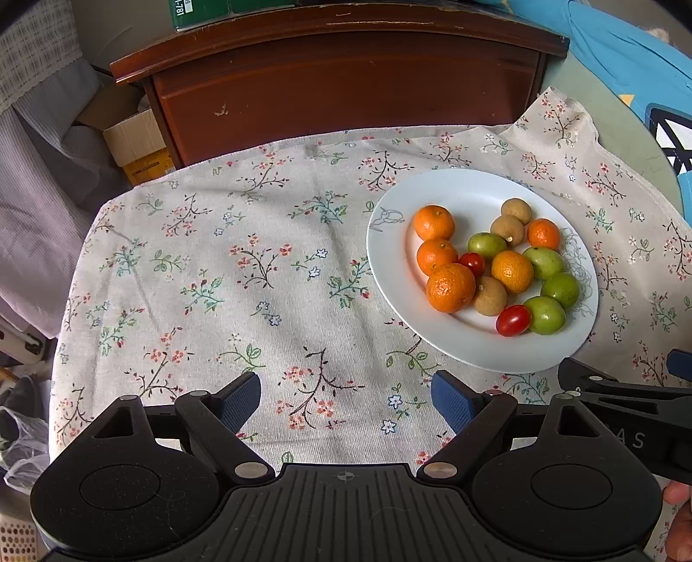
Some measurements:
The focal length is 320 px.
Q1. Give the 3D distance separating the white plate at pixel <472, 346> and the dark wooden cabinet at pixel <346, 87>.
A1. about 27.2 centimetres

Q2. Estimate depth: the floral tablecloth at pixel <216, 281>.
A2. about 24.0 centimetres

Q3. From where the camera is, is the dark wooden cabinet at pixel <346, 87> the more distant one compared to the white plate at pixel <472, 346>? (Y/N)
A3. Y

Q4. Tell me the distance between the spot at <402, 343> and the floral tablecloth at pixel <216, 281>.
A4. about 14.9 centimetres

